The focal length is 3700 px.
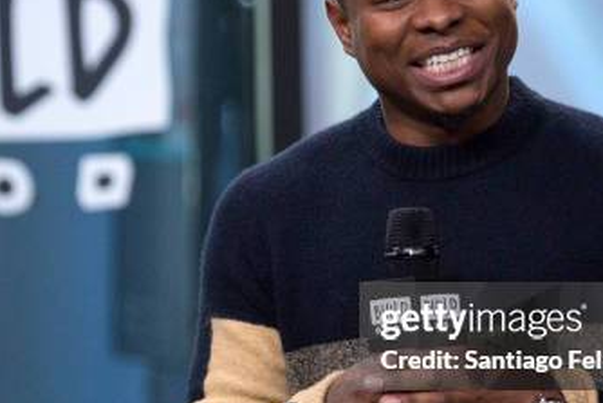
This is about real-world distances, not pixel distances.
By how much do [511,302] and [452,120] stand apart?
0.27 metres

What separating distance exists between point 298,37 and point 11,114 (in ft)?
2.18

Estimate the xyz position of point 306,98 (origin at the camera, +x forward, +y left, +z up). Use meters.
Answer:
(8.30, -0.01, 0.23)

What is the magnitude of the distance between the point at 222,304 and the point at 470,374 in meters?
0.81

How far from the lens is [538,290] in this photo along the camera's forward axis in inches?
165

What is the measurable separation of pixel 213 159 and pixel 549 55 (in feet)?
3.95

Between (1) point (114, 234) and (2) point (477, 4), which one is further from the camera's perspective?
(1) point (114, 234)

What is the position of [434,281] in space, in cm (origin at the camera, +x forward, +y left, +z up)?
(380, -14, -8)

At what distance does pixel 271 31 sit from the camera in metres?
8.26

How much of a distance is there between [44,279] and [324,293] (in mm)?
3877

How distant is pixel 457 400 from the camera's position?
3.81 metres

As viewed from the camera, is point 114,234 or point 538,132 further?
point 114,234

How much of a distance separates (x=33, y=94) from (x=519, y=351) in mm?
4333

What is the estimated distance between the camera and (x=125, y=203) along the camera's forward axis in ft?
27.1

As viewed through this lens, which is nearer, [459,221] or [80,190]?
[459,221]

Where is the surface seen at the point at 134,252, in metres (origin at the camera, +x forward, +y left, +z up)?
(8.29, 0.37, -0.11)

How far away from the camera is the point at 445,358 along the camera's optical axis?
3.76 metres

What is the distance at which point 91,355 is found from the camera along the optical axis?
828 centimetres

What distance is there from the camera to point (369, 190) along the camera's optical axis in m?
4.44

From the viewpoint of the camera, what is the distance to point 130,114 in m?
8.27

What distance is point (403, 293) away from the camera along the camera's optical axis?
3.85m
